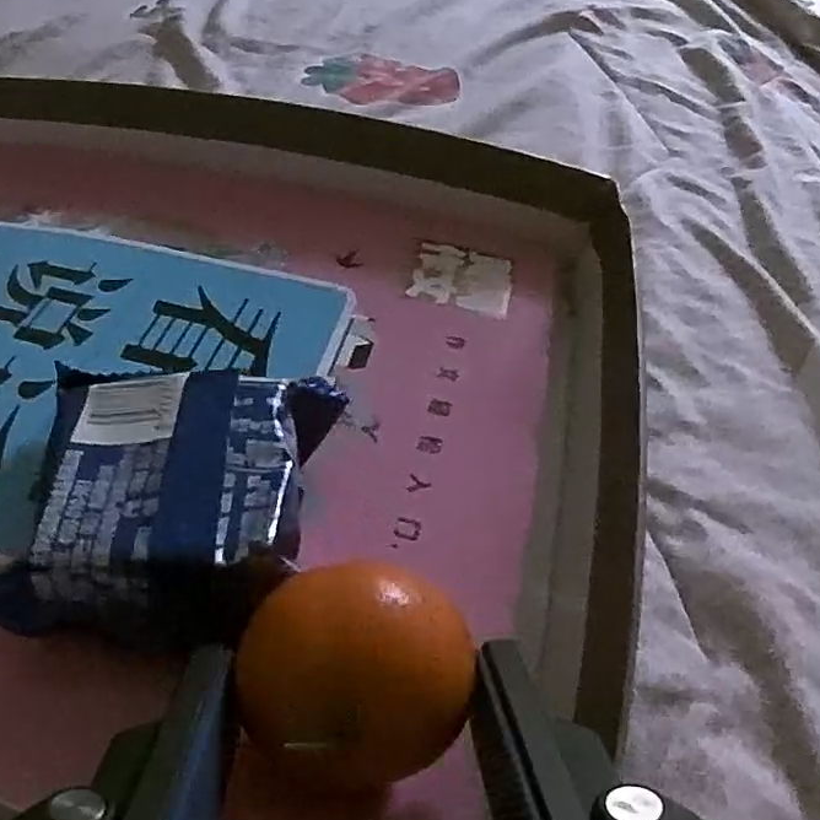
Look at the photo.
<question>will need to grip the orange @ x=355, y=661, how wide is it
I need it in centimeters.</question>
<answer>3.5 cm.</answer>
<question>Where along the depth axis is the orange @ x=355, y=661, counting from the camera? I need it in centimeters.</question>
<answer>10.3 cm.</answer>
